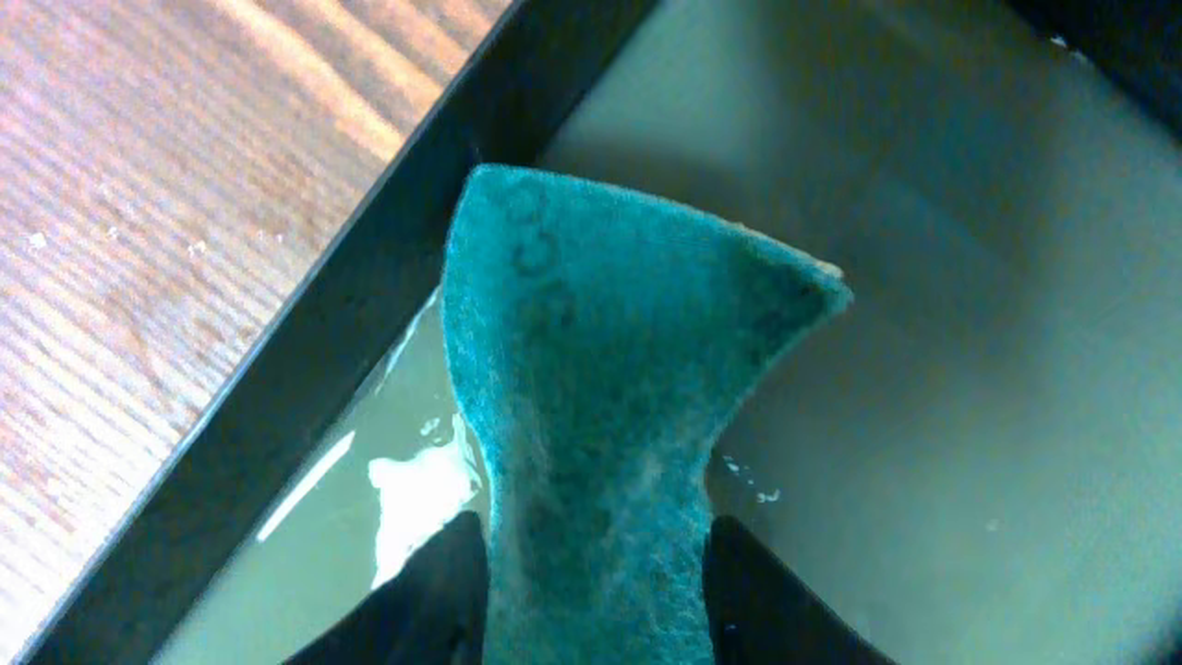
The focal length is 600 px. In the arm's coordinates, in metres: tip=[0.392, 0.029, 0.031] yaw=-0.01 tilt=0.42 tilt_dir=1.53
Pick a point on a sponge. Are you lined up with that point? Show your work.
Sponge: pixel (610, 372)
Going straight down, the gripper lands at: (589, 545)
Offset right in the image ≈ 0.003 m
Offset up in the image ≈ 0.028 m
Image right, in the arm's axes = (cos(yaw), sin(yaw)) = (cos(-0.01), sin(-0.01)) = (1.000, -0.010)
Image up, in the arm's axes = (-sin(yaw), cos(yaw)) = (0.010, 1.000)
Move = offset right · image right + offset up · image up = 0.003 · (1.000, -0.010) + 0.028 · (0.010, 1.000) = (0.003, 0.028) m
New position = tip + move = (0.392, 0.029) + (0.003, 0.028) = (0.395, 0.057) m
Length of the move = √(0.003² + 0.028²) = 0.028 m
Lined up (within 0.02 m)? 0.028 ≥ 0.02, so no
